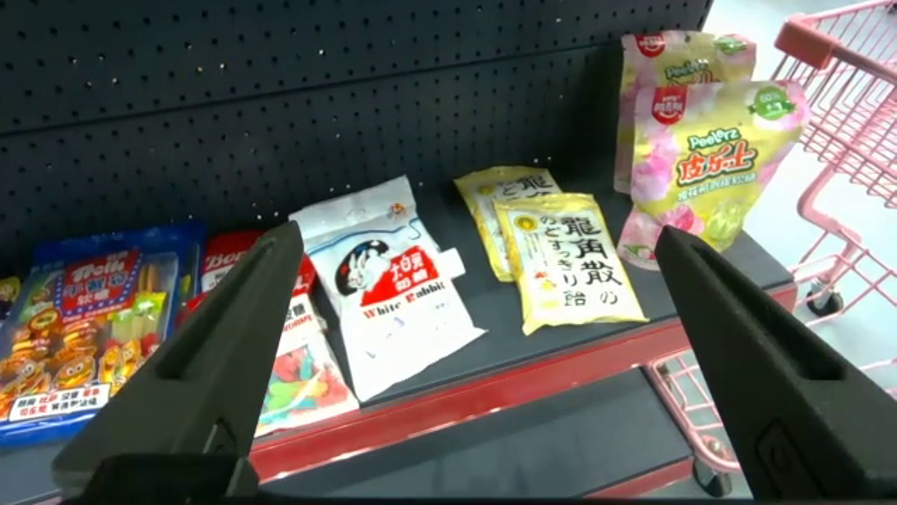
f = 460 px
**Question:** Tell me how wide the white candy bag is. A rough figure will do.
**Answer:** Somewhere near 12 cm.

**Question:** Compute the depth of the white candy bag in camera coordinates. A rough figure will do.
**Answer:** It's roughly 48 cm from the lens.

